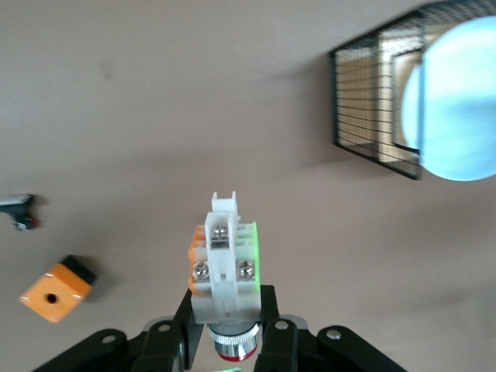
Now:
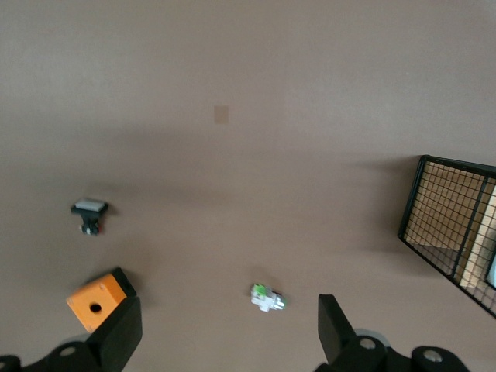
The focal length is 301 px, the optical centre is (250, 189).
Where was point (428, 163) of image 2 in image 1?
[336, 54]
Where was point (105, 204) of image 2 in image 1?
[30, 195]
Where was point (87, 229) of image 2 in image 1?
[21, 224]
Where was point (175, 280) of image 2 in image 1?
[129, 253]
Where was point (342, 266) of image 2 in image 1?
[288, 191]
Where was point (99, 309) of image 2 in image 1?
[56, 298]
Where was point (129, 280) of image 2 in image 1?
[84, 265]
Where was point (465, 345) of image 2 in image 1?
[436, 234]
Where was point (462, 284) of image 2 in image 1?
[384, 160]
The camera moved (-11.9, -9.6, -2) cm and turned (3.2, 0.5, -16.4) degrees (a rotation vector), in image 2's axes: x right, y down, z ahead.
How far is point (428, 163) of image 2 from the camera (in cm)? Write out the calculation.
Same point in image 1: (336, 54)
Lens distortion: small
Corrected for the turn = (336, 54) rotated by (-3.2, -0.5, 16.4) degrees = (363, 102)
Parallax in x = 363 − 428 = -65 px
Pixels from centre = 363 − 250 = 113 px
Depth = (focal length × move right − pixels from centre × move ahead) / parallax = (301 × (-11.9) − 113 × (-2)) / (-65) = (-3581.9 − (-226)) / (-65) = -3355.9 / (-65) = 51.6 cm
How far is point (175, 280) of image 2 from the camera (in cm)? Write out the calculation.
Same point in image 1: (129, 253)
Lens distortion: small
Corrected for the turn = (129, 253) rotated by (-3.2, -0.5, 16.4) degrees = (109, 233)
Parallax in x = 109 − 175 = -66 px
Pixels from centre = 109 − 250 = -141 px
Depth = (focal length × move right − pixels from centre × move ahead) / parallax = (301 × (-11.9) − (-141) × (-2)) / (-66) = (-3581.9 − 282) / (-66) = -3863.9 / (-66) = 58.5 cm
